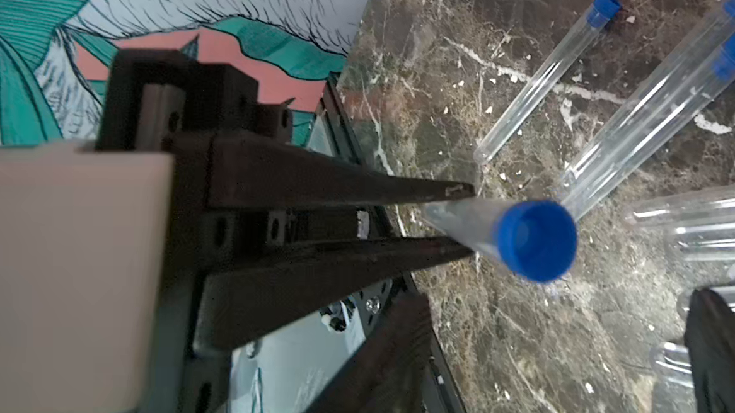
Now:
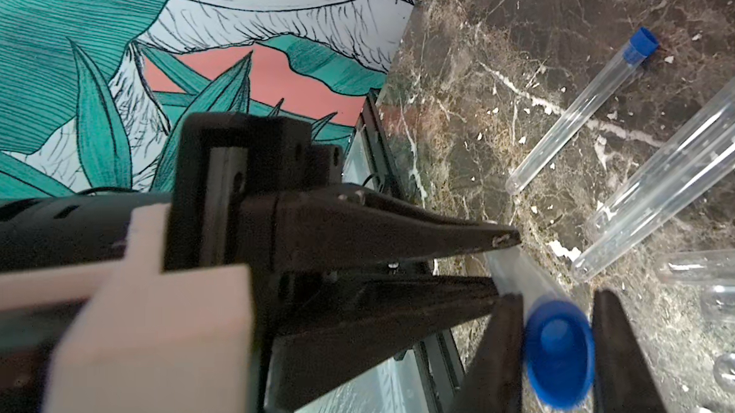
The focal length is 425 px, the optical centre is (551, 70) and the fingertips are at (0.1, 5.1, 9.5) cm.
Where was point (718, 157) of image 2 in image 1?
[678, 108]
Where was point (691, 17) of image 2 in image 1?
out of view
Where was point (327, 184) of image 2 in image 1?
[273, 138]
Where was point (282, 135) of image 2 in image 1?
[223, 83]
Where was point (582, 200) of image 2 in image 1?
[550, 162]
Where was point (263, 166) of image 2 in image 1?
[202, 110]
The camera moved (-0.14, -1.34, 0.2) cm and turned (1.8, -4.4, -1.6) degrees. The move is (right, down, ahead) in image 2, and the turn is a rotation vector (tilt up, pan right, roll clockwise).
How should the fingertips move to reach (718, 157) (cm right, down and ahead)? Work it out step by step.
Same point in image 1: (678, 108)
Lens distortion: small, but non-square pixels can throw off triangulation
Depth ≈ 20.7 cm
Right of the camera ≈ 8.2 cm
Down from the camera ≈ 4.0 cm
Offset = (right, down, depth) - fingertips = (8.2, 4.0, 20.7) - (0.1, 5.1, 9.5) = (8.1, -1.1, 11.2) cm
Would closing now pinch that exact spot? no
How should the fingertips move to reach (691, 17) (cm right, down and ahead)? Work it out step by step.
Same point in image 1: out of view, so can't triangulate
Depth ≈ 24.8 cm
Right of the camera ≈ 8.2 cm
Down from the camera ≈ -2.9 cm
Offset = (right, down, depth) - fingertips = (8.2, -2.9, 24.8) - (0.1, 5.1, 9.5) = (8.1, -8.0, 15.3) cm
Would closing now pinch that exact spot? no
